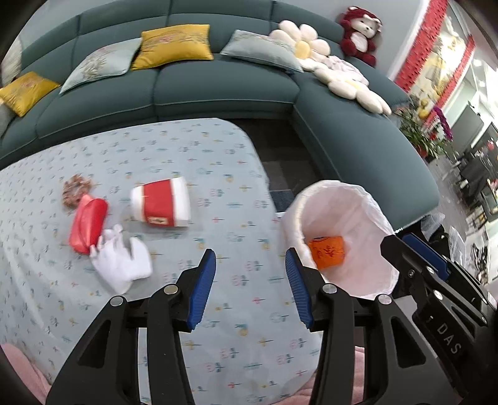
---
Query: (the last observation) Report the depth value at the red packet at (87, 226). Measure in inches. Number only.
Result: 8.4
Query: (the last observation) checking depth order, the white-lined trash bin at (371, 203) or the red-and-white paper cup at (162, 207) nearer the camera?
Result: red-and-white paper cup
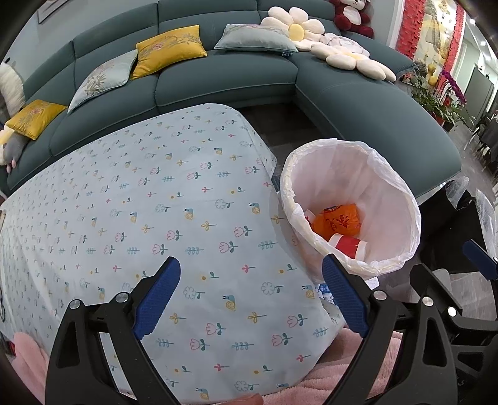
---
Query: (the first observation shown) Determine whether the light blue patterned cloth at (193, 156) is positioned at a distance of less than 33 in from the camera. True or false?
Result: True.
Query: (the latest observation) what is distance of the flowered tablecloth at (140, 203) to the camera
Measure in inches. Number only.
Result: 11.2
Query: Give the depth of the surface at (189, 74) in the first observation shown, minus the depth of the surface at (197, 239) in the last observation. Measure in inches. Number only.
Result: 17.1
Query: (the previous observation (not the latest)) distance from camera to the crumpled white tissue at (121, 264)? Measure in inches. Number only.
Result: 8.0
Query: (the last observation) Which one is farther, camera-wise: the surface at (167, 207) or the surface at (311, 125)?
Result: surface at (311, 125)
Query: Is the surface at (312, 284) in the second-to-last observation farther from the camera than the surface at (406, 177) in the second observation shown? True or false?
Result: False.
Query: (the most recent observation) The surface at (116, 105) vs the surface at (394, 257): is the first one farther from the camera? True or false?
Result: True.
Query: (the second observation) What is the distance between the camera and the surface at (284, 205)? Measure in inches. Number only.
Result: 9.8
